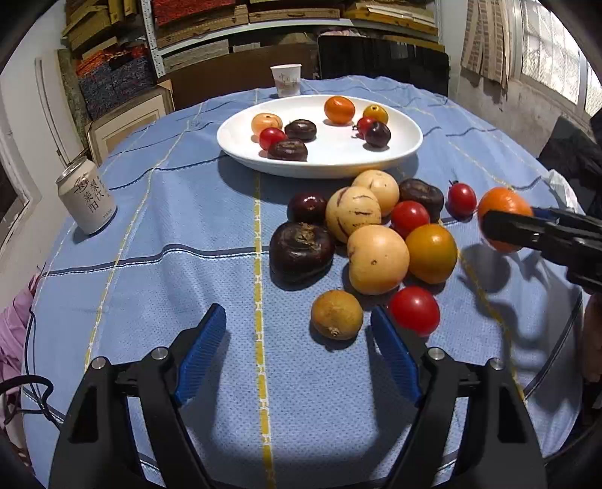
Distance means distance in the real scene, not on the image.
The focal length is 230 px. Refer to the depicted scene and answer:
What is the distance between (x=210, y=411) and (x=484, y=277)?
20.5 centimetres

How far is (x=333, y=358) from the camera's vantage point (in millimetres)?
117

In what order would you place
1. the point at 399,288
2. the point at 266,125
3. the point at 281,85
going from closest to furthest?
the point at 399,288 → the point at 266,125 → the point at 281,85

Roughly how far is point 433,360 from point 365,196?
11.0 cm

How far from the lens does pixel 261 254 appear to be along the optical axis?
17.0 cm

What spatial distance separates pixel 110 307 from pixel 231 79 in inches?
52.70

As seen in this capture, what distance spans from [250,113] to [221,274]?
26.6 centimetres

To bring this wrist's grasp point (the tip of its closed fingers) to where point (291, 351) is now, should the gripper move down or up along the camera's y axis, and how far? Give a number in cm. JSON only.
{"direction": "down", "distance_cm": 2.3}

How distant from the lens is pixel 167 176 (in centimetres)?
25.9

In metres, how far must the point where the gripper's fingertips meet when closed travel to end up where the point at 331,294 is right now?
0.02

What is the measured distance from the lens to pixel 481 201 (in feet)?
0.39

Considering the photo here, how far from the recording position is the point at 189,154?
30.5 cm

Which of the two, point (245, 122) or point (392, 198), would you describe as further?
point (245, 122)

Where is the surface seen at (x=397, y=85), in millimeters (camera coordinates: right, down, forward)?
(299, -485, 520)

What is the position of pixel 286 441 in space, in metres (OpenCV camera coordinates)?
(-0.005, 0.098, 0.087)

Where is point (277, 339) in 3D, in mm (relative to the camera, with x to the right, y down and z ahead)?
(-12, 53, 127)

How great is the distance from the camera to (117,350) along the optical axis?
119 millimetres

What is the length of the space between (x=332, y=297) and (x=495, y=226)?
0.360 feet

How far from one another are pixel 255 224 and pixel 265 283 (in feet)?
0.19

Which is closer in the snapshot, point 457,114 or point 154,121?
point 457,114

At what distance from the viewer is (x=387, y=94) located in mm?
469

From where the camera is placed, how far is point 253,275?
0.519 feet

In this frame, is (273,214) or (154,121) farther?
(154,121)

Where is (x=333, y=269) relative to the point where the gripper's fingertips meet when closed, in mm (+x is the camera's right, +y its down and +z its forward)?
(25, -20, 25)

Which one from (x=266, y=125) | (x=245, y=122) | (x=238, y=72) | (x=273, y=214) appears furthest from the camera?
(x=238, y=72)

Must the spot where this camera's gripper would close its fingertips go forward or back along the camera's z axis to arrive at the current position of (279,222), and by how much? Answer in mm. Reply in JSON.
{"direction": "forward", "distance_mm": 61}

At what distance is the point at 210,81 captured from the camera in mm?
985
